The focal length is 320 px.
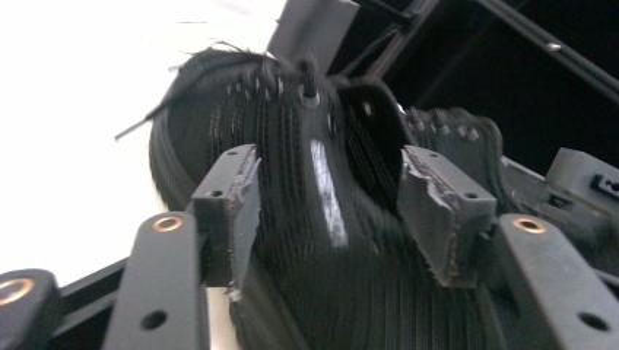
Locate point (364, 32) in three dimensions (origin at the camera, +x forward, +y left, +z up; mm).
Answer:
(1622, -280, 733)

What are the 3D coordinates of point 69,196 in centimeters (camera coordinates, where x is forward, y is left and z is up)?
(33.6, 25.7, -2.2)

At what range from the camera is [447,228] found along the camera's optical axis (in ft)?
0.278

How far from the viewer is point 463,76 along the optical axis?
1120 millimetres

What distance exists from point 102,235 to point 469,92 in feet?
3.820

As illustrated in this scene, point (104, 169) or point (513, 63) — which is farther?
point (513, 63)

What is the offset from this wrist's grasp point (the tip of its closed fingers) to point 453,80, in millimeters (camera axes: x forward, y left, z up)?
(1034, -511, 345)

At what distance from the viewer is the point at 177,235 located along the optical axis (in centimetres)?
7.1

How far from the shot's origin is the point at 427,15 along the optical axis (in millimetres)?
1179

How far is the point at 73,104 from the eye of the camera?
416 millimetres

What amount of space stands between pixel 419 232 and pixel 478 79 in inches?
46.60

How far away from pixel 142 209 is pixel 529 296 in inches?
15.37

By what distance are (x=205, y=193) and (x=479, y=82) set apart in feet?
4.018

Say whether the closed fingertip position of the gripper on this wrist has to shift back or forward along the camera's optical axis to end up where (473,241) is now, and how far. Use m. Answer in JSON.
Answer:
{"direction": "back", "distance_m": 0.029}

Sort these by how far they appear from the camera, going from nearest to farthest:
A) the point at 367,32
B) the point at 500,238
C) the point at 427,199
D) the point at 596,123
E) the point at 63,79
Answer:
the point at 500,238 < the point at 427,199 < the point at 63,79 < the point at 596,123 < the point at 367,32

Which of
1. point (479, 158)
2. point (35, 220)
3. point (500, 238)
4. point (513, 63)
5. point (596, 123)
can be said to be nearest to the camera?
point (500, 238)

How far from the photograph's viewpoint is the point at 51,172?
1.124 ft

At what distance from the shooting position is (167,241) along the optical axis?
7.0 cm

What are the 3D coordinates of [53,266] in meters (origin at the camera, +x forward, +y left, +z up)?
(0.289, 0.236, -0.084)

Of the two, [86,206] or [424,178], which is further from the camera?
[86,206]

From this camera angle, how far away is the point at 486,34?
106.1 cm

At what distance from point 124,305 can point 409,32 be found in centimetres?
139.2

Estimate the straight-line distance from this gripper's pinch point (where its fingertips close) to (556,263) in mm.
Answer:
65

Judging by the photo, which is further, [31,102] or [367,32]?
[367,32]

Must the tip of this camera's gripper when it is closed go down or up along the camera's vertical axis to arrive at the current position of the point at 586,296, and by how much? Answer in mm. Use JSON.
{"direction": "down", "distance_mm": 20}

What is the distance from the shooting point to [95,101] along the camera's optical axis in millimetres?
438

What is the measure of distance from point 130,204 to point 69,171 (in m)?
0.075
